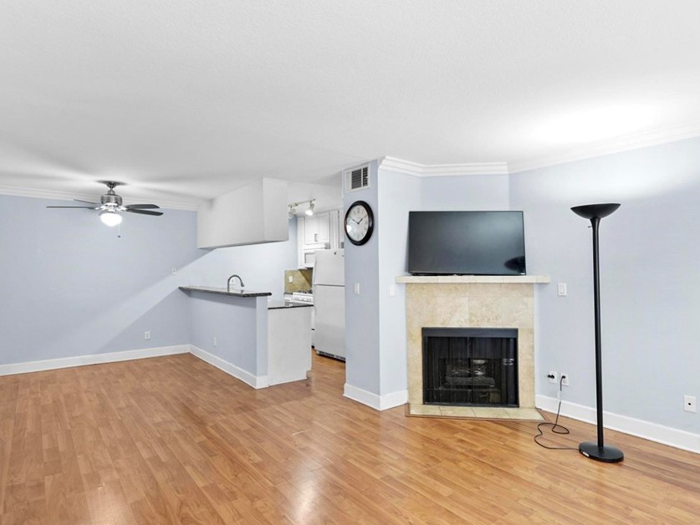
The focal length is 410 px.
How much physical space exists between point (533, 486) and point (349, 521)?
1.18m

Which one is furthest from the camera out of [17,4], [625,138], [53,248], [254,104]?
[53,248]

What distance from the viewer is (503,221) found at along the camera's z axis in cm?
409

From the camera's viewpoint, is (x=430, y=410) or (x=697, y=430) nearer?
(x=697, y=430)

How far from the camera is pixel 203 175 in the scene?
15.6ft

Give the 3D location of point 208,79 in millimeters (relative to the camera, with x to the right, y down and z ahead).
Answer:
(-797, -1028, 2345)

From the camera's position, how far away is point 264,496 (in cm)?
243

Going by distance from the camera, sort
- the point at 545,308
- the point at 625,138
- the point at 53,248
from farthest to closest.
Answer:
1. the point at 53,248
2. the point at 545,308
3. the point at 625,138

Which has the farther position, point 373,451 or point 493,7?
point 373,451

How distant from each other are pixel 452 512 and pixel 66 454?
2.73 meters

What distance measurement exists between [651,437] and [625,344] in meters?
0.72

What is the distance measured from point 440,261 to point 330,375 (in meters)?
2.21

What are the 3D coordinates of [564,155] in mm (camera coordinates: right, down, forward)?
(1936, -963, 3783)

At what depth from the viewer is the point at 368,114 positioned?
2.88 meters

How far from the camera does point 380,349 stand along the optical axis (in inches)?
157

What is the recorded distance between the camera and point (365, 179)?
13.8 ft

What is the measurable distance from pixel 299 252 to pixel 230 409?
4.45 metres

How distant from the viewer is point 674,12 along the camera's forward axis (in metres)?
1.76

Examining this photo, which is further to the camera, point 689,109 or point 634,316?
point 634,316

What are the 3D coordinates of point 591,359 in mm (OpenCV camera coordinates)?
(2111, 853, 3625)

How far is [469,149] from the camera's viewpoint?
3.71 meters

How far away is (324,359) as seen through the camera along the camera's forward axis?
6.37 meters

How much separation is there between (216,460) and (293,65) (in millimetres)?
2616
